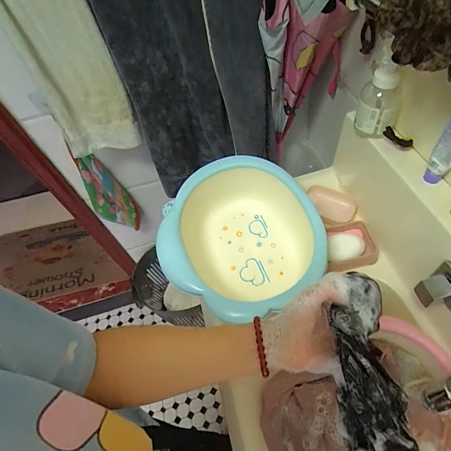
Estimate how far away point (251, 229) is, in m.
0.546
